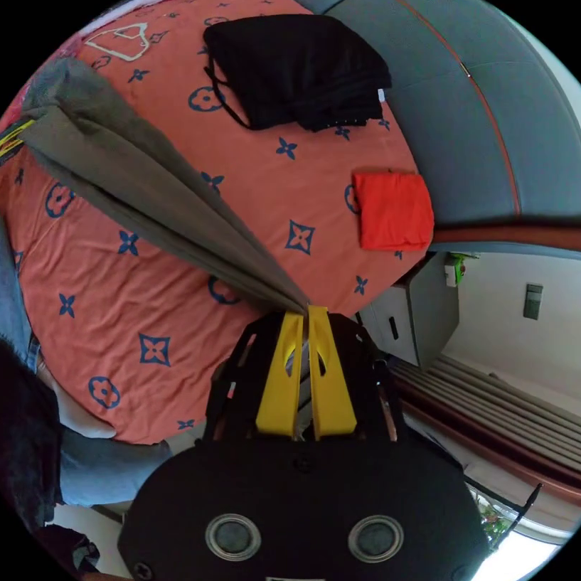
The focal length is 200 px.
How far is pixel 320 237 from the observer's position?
0.45m

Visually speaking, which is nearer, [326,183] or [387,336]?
[326,183]

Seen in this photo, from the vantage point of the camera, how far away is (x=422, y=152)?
50.3 cm

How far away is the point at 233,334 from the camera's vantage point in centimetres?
37.7

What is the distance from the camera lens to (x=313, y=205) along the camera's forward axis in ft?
1.41

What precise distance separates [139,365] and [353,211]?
23.34 inches

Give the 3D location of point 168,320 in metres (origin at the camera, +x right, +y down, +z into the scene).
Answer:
(-0.224, 0.051, 0.326)

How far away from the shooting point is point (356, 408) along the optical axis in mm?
59

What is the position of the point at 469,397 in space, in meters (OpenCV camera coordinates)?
(1.095, 0.631, 0.792)

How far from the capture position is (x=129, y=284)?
0.958ft

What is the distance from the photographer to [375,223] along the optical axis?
0.47 meters

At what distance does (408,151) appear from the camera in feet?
1.71

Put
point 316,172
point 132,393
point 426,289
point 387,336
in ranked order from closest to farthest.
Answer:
point 132,393 < point 316,172 < point 426,289 < point 387,336

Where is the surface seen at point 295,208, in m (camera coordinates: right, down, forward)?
(0.010, -0.179, 0.413)

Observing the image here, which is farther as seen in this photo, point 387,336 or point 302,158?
point 387,336

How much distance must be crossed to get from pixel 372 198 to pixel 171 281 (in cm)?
49.0

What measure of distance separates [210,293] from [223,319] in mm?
56

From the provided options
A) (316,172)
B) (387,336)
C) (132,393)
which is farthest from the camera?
(387,336)

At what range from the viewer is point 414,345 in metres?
0.79

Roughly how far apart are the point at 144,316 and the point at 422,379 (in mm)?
1566

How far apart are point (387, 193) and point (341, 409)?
56.5 cm

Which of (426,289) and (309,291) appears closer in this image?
(309,291)

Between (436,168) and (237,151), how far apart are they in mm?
638
